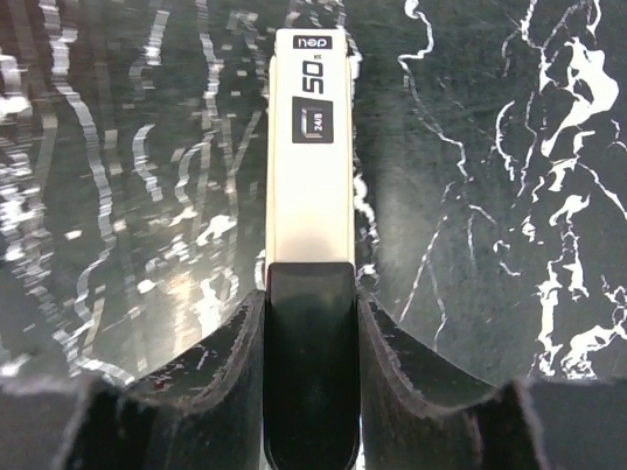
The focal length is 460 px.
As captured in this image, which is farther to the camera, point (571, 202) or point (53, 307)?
point (53, 307)

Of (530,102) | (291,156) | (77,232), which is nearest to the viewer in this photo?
(291,156)

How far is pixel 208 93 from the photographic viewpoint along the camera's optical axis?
0.795ft

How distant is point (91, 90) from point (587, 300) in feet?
0.963

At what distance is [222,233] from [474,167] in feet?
0.461

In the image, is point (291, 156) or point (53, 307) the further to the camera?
point (53, 307)

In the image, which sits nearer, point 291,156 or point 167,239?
point 291,156

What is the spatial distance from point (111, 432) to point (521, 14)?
263 mm

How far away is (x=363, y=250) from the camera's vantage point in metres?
0.250

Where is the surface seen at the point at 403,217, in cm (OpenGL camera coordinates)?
(4.9, 0.9, -24.7)

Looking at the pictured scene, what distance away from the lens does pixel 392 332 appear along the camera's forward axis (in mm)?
103

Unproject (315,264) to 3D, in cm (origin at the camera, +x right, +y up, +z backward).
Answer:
(0.1, -0.8, -12.5)

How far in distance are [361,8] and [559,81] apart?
10.9 centimetres

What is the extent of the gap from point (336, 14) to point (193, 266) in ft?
0.504

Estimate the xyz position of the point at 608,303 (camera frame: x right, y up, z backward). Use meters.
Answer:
(0.165, -0.038, -0.250)

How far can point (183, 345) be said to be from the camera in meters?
0.264

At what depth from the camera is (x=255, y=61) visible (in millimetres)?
239

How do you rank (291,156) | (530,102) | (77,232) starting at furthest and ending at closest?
(77,232) → (530,102) → (291,156)

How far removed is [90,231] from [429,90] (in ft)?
0.653

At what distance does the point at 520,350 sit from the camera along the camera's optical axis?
0.839 ft

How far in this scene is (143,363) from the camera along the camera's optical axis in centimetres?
26.7

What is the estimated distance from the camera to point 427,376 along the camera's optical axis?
76mm

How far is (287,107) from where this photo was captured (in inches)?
5.22
